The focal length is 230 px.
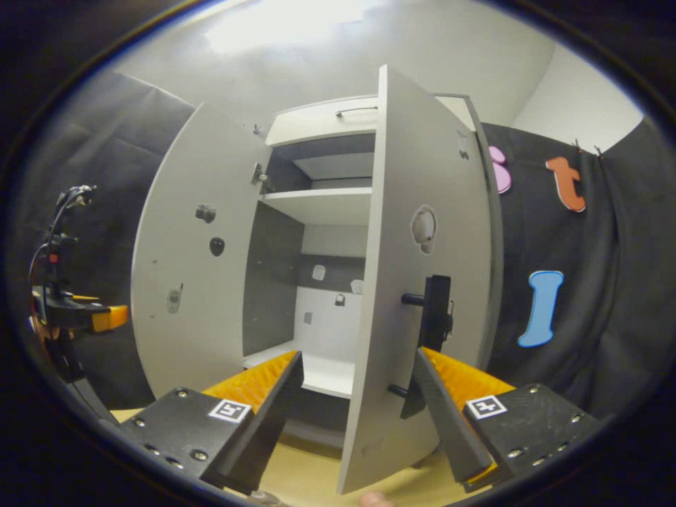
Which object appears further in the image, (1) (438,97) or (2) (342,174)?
(2) (342,174)

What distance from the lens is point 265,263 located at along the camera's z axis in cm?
61.9

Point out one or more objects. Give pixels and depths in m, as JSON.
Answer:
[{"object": "drawer", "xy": [328, 127], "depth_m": 0.488}]

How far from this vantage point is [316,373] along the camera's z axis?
491mm

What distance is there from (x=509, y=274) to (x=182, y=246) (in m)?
0.91

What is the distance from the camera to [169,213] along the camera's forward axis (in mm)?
312

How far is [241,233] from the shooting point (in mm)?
502

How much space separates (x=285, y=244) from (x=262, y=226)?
0.12 metres

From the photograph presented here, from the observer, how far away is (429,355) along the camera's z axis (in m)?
0.13

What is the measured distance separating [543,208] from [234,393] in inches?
37.19

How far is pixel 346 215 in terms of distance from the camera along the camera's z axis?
64.5 cm

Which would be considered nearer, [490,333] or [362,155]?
[490,333]

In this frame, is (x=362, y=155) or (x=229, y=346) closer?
(x=229, y=346)

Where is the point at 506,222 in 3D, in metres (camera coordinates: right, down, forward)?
(0.580, -0.126, 0.608)

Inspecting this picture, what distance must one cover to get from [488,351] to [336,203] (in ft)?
1.67

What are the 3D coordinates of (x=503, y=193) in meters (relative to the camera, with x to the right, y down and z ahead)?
(0.587, -0.253, 0.613)

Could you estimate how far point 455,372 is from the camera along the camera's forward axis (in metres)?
0.10

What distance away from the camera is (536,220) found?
0.55 m
